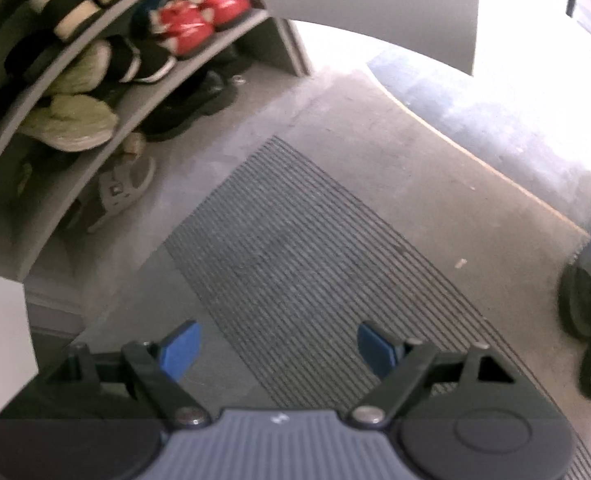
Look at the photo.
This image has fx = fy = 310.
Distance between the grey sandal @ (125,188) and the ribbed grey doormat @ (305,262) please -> approximately 466mm
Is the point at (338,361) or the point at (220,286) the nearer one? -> the point at (338,361)
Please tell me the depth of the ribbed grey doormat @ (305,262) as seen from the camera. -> approximately 476mm
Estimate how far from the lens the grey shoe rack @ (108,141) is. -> approximately 449mm
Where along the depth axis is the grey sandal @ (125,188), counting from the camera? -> approximately 622mm
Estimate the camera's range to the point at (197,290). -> approximately 514mm
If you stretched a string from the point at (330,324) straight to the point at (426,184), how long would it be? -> approximately 273mm
